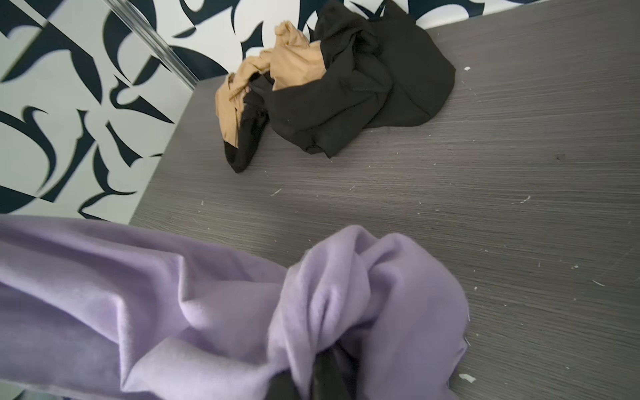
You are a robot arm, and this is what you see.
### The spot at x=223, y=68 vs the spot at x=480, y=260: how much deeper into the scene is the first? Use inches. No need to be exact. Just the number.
17

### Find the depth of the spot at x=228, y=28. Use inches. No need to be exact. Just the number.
22

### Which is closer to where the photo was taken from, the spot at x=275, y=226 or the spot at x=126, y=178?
spot at x=275, y=226

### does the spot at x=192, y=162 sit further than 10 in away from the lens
yes

